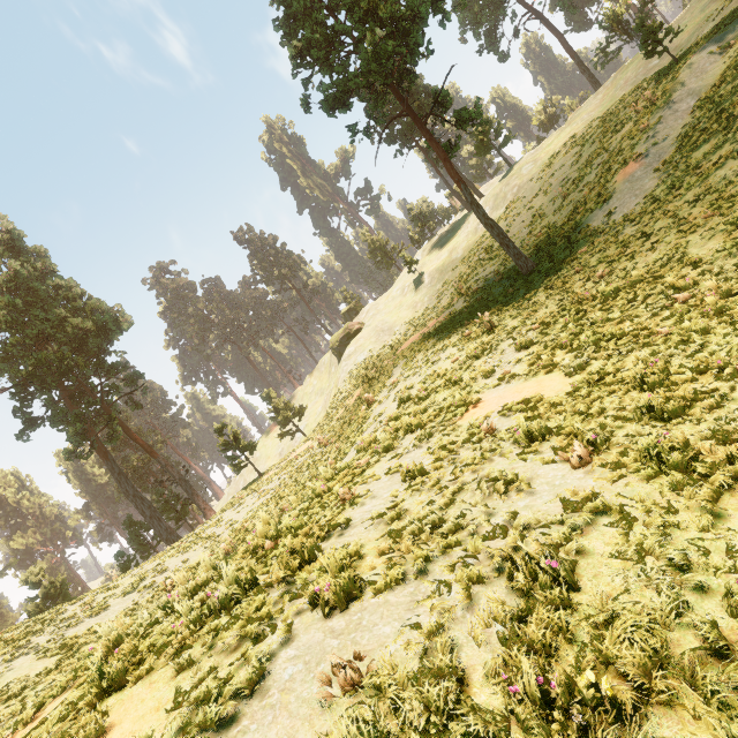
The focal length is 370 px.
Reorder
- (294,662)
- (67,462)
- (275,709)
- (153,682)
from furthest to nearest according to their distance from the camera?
(67,462) > (153,682) > (294,662) > (275,709)

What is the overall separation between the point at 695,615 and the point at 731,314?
733cm

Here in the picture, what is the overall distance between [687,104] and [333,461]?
23.1 m

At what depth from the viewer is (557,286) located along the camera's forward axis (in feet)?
49.3

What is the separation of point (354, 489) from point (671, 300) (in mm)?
9248

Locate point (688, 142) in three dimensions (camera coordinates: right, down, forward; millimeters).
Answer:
(13299, -9417, 15336)

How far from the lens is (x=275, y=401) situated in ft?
144

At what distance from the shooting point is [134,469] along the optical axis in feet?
152

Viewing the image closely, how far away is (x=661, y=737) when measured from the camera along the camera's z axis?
7.18 feet

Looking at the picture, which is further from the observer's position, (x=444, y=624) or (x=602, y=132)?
(x=602, y=132)

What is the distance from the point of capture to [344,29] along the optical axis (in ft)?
60.2

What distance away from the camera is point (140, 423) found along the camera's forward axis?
71.6m

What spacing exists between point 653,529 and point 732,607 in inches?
35.6

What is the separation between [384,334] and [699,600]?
38017mm

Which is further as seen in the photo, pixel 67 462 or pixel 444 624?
pixel 67 462

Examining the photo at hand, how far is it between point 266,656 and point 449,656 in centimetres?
185

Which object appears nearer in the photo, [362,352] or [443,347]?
[443,347]

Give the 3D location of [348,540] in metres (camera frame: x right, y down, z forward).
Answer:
(-0.31, 2.65, 5.71)

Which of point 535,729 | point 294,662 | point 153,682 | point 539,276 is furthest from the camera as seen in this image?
point 539,276

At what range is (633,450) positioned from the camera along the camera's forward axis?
526 centimetres

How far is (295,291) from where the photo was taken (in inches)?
2968

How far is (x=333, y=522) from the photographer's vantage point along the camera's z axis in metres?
6.43

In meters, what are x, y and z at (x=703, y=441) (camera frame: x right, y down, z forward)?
(4.37, 0.94, 4.82)
